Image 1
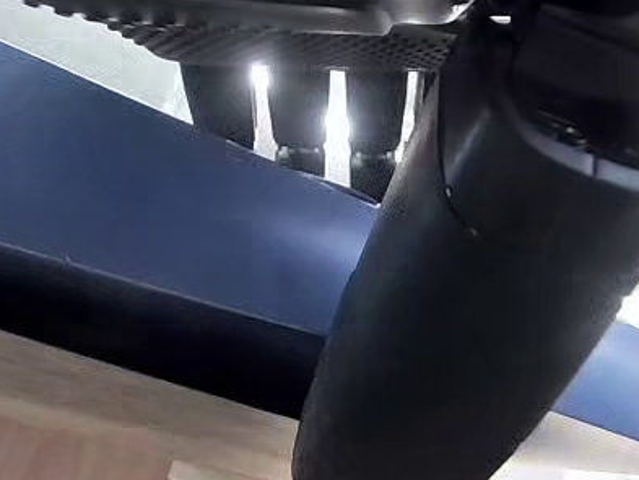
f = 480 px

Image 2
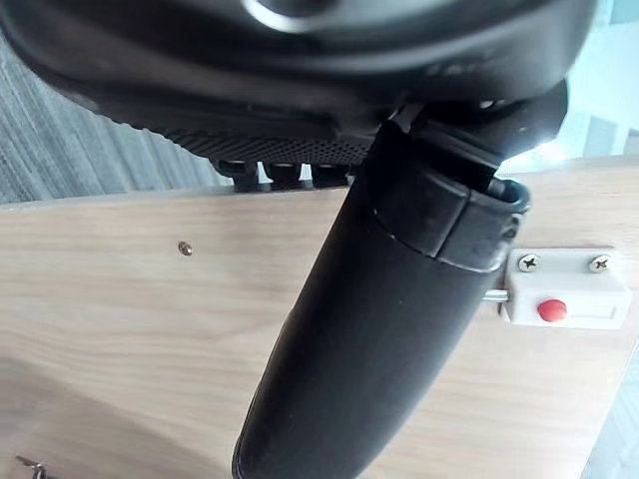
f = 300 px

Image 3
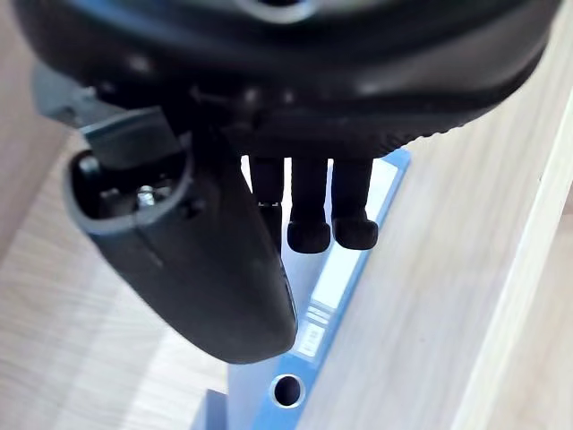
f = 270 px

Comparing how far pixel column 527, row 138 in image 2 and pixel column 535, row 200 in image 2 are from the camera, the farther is pixel column 535, row 200 in image 2.
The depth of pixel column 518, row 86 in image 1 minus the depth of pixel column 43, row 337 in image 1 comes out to -5 centimeters.
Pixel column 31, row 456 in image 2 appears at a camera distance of 47 centimeters.
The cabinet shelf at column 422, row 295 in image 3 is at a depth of 16 centimeters.
